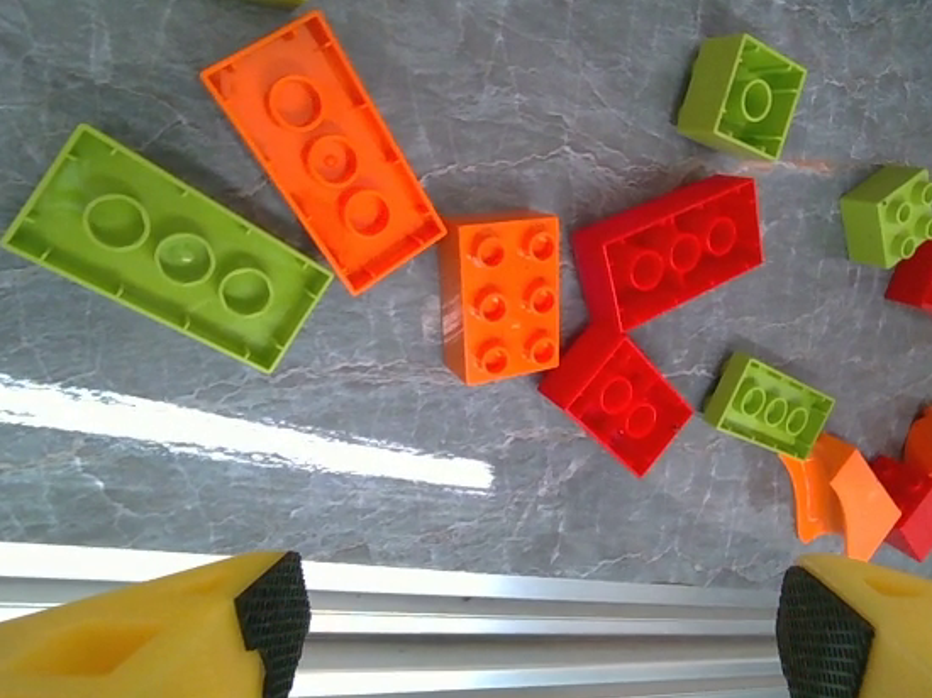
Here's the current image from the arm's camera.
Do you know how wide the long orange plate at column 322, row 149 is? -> 1.2 inches
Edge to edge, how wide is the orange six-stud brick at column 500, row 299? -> 1.4 inches
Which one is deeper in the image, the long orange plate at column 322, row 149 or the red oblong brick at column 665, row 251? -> the red oblong brick
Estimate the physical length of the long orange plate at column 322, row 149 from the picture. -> 2.5 inches
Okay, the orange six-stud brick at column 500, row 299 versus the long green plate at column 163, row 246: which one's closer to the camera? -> the long green plate
